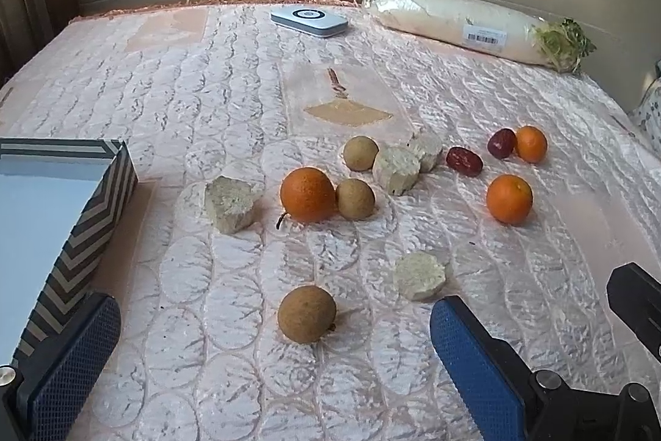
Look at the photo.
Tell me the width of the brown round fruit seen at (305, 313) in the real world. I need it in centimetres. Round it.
3
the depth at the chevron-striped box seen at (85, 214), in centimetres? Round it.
18
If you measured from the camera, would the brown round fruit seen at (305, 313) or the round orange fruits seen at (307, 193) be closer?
brown round fruit
